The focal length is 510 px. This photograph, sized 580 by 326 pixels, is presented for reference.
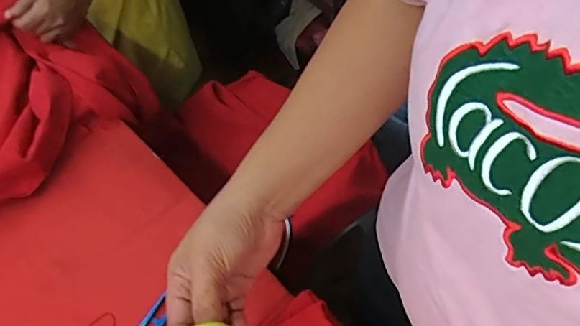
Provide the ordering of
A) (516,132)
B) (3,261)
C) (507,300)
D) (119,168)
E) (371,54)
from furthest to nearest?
(119,168) → (3,261) → (371,54) → (507,300) → (516,132)

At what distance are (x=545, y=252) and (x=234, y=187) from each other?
243mm

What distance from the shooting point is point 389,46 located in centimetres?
41.3

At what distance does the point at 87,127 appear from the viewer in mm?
689

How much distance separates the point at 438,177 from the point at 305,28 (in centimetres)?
160.9

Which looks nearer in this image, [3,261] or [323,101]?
[323,101]

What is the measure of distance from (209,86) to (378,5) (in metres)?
0.561

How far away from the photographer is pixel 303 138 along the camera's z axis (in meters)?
0.416

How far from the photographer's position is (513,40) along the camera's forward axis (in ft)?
0.704

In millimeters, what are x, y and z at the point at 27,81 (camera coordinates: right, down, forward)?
(-368, -114, 701)

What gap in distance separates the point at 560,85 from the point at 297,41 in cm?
164.7

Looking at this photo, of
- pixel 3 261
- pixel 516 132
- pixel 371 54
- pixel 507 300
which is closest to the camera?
pixel 516 132

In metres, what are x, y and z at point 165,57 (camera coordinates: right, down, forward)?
(-0.250, -0.211, 1.013)

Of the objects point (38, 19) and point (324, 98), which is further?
point (38, 19)

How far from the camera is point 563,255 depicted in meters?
0.223

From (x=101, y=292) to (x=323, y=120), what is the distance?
12.89 inches

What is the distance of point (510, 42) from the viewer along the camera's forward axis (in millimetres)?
216

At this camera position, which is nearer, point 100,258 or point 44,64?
point 100,258

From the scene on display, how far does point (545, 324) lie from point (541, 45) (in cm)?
13.7

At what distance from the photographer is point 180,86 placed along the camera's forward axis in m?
1.085

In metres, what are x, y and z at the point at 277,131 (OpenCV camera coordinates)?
(-0.010, -0.026, 0.420)

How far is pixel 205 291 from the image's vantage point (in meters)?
0.372

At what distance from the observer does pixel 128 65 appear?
743 millimetres
